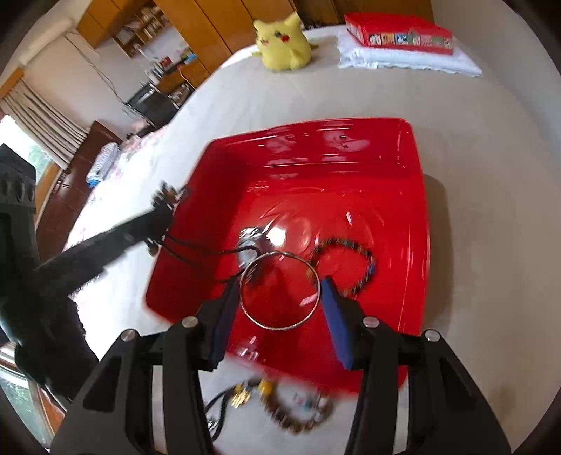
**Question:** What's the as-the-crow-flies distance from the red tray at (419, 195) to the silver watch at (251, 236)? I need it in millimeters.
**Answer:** Roughly 164 millimeters in a straight line.

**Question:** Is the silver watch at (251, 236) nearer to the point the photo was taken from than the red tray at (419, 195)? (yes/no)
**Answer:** no

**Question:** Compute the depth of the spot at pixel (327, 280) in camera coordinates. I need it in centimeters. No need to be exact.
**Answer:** Close to 11 centimeters.

